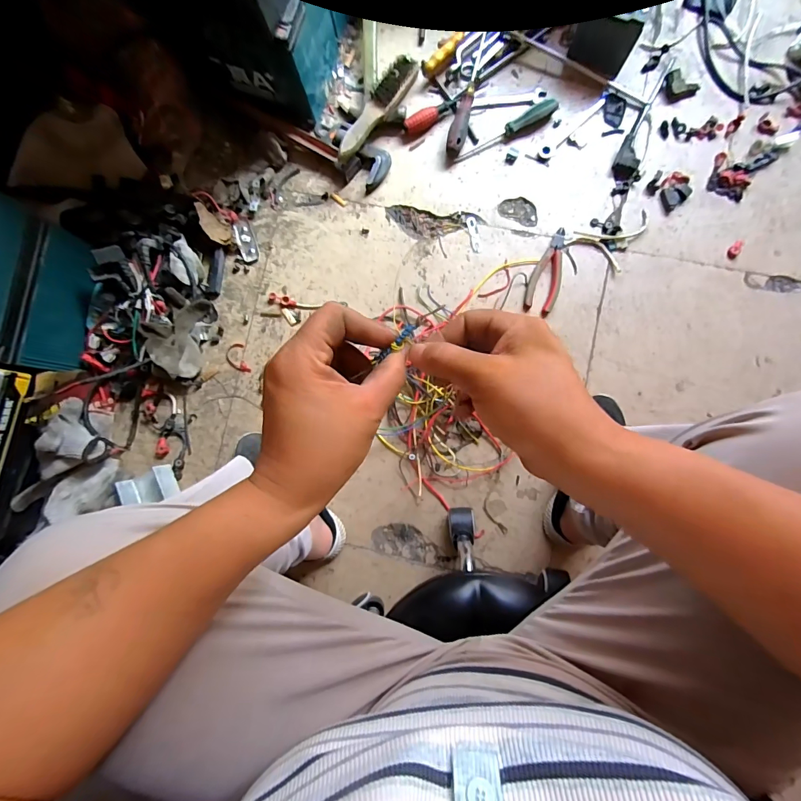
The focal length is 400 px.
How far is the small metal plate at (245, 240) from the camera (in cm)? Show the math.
Opposite edges: (238, 220), (253, 264)
Real size parallel to the image plane: about 8.4 cm
Size in pixels = sqrt((253 - 238)^2 + (264 - 220)^2) = 46 px
Distance from the camera = focal length * real size / size in pixels = 400 * 8.4 / 46 = 73.0 cm
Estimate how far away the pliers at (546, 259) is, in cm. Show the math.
Opposite edges: (564, 232), (540, 314)
Real size parallel to the image plane: about 14.8 cm
Size in pixels = sqrt((564 - 540)^2 + (314 - 232)^2) = 85 px
Distance from the camera = focal length * real size / size in pixels = 400 * 14.8 / 85 = 69.6 cm
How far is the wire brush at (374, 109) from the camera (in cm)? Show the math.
Opposite edges: (412, 58), (342, 163)
Real size parallel to the image plane: about 21.9 cm
Size in pixels = sqrt((412 - 342)^2 + (163 - 58)^2) = 126 px
Distance from the camera = focal length * real size / size in pixels = 400 * 21.9 / 126 = 69.5 cm
